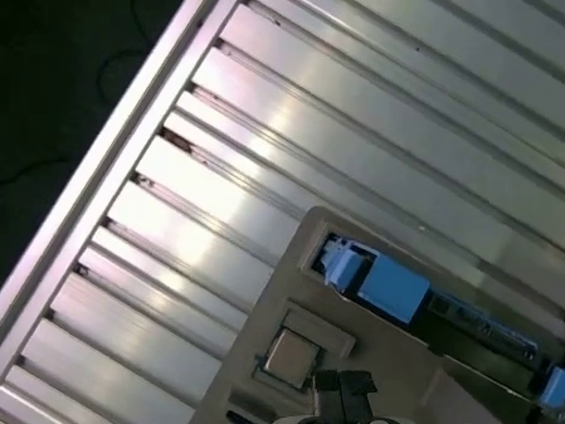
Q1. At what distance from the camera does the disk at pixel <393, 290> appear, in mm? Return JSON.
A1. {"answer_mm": 216}

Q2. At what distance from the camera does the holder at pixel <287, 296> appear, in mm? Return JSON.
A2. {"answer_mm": 367}

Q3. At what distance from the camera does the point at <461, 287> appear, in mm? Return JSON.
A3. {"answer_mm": 374}

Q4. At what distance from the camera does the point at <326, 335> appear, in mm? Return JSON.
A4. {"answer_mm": 360}

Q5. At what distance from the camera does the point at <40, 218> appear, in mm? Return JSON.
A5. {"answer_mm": 1216}

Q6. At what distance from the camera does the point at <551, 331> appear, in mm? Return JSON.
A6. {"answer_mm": 373}

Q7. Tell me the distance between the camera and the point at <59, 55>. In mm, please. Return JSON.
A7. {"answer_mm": 1222}

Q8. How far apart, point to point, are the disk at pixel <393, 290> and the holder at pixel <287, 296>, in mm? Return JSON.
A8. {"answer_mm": 160}

